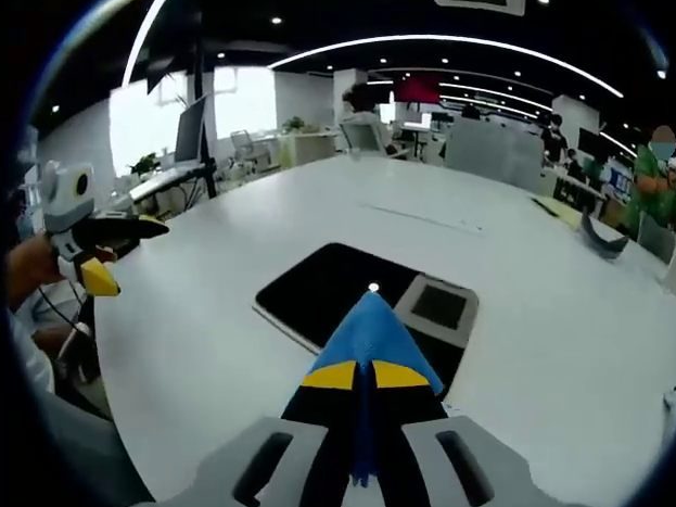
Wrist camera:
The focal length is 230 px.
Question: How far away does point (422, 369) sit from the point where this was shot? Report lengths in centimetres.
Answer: 11.0 centimetres or so.

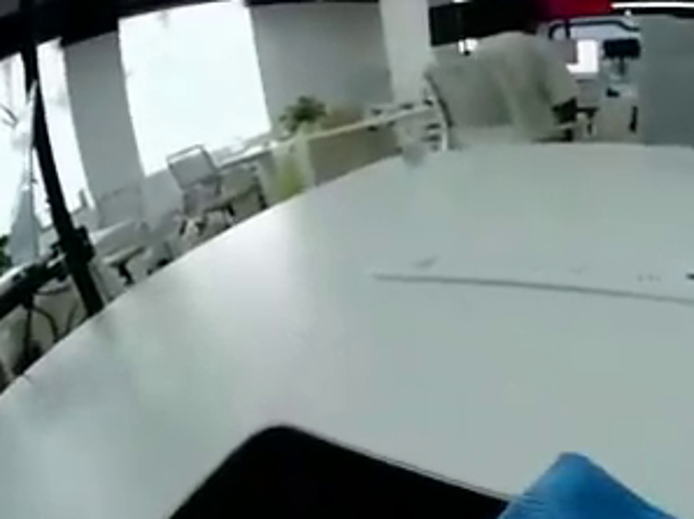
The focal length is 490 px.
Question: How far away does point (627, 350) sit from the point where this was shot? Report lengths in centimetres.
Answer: 20.9 centimetres or so.

